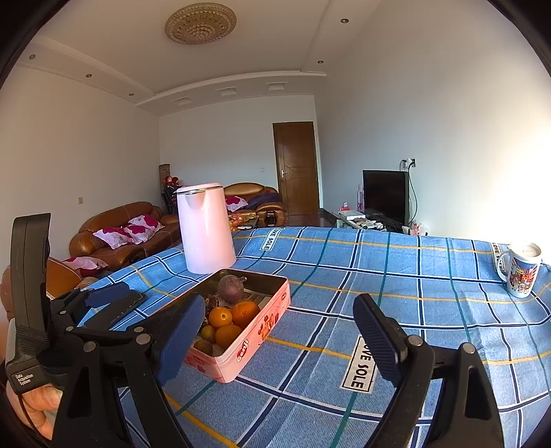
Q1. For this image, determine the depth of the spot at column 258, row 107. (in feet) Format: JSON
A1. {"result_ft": 12.7}

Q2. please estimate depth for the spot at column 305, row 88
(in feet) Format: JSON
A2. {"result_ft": 11.6}

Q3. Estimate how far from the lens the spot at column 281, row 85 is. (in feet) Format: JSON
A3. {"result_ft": 11.1}

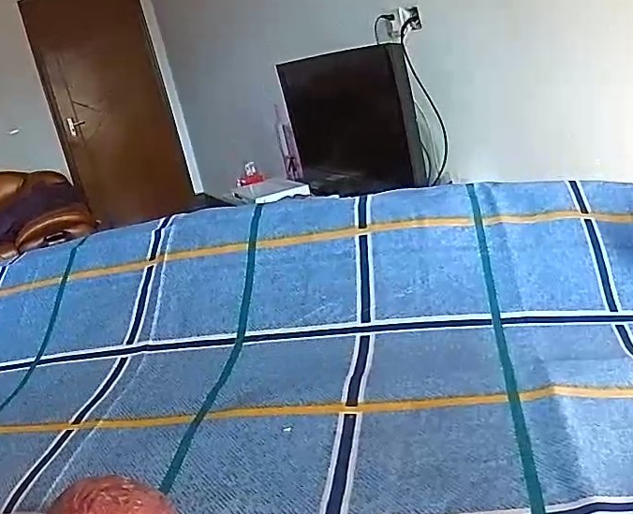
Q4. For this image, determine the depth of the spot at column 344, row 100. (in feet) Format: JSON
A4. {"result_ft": 6.0}

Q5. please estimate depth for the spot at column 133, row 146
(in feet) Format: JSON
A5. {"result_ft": 14.1}

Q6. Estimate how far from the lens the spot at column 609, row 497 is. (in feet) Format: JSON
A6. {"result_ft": 0.6}

